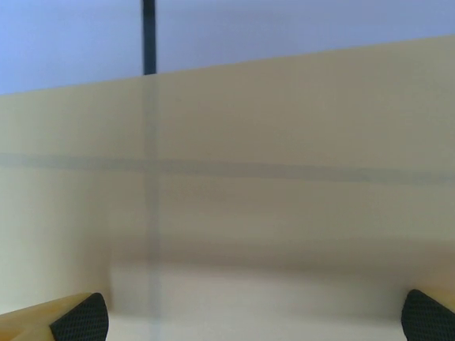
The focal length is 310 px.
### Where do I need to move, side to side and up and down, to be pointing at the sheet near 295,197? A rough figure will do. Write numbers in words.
Twelve millimetres to the right / thirty-one millimetres up.

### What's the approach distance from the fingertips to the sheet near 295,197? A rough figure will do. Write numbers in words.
Thirteen millimetres.

